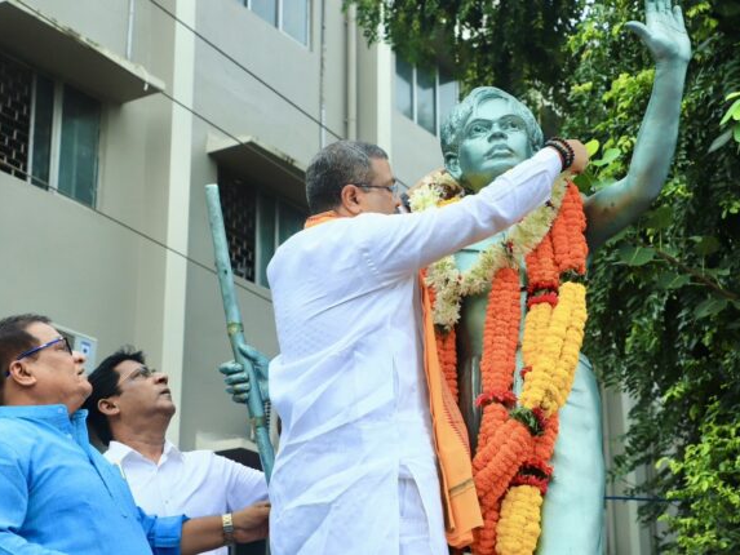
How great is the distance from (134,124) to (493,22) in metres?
3.46

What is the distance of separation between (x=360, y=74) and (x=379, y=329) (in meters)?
13.2

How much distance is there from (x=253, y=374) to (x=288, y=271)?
2.14ft

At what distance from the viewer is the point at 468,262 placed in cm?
461

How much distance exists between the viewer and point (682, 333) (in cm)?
847

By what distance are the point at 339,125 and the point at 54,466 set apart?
12.7 metres

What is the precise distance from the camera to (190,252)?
13.1 metres

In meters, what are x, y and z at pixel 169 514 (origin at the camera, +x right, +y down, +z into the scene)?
(-0.73, 0.86, 5.15)

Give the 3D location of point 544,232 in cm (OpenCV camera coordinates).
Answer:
(55, -14, 441)

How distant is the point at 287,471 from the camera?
371cm

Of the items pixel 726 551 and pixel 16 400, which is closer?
pixel 16 400

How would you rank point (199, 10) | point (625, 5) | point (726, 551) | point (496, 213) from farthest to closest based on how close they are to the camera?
point (199, 10) > point (625, 5) > point (726, 551) > point (496, 213)

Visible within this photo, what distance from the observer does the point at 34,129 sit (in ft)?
38.3

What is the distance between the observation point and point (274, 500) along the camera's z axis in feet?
12.4

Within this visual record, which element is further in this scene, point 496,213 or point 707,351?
point 707,351

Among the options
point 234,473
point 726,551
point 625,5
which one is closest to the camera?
point 234,473

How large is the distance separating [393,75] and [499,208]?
13567mm

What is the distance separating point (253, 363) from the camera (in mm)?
4422

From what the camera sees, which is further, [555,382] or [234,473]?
[234,473]

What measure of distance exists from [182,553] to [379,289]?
1.17 m

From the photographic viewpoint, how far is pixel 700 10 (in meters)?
7.78

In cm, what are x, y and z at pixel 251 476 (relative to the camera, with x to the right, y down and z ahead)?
(-43, 72, 513)

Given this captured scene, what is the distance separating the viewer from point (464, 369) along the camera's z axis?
447 centimetres
